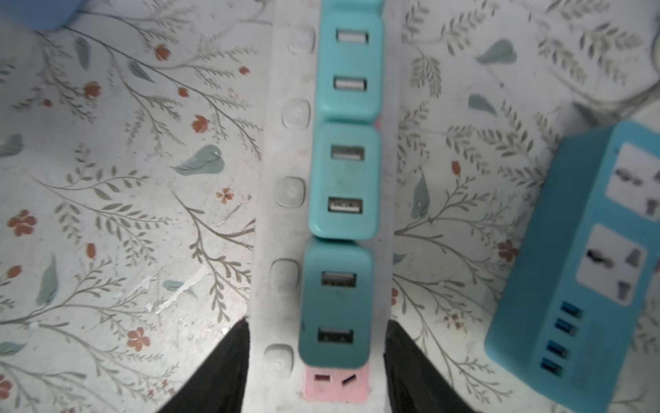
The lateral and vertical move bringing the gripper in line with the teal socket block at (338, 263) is 8 mm right and 32 mm up.
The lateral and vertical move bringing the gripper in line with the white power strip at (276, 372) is 21 mm left and 42 mm down.
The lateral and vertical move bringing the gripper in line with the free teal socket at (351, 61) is 14 mm right and 92 mm up.
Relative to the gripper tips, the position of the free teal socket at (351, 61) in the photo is higher.
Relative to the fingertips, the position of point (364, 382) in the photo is lower.
